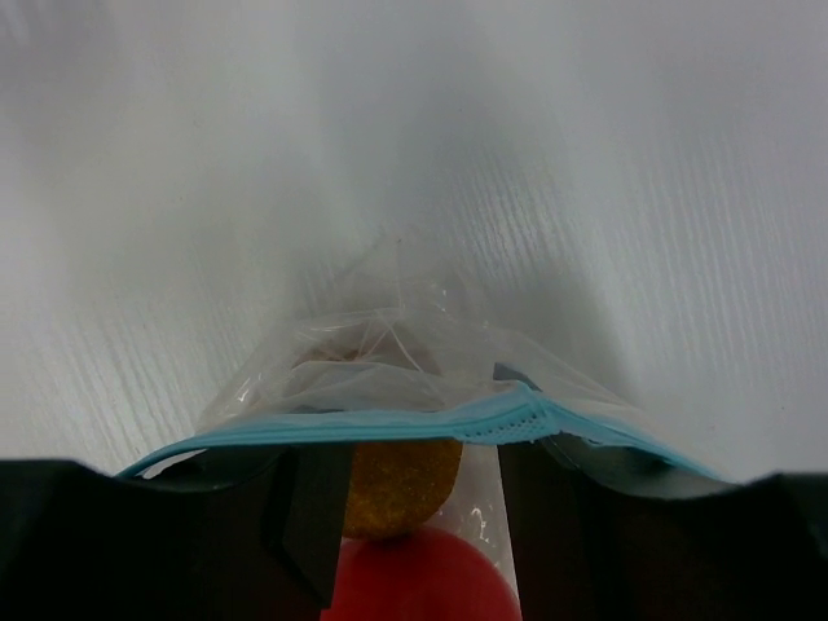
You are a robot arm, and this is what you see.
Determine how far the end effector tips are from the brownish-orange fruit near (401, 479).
around 37 mm
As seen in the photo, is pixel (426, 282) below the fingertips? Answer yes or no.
no
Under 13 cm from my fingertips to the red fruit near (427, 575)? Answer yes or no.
yes
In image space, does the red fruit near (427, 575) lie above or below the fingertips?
below
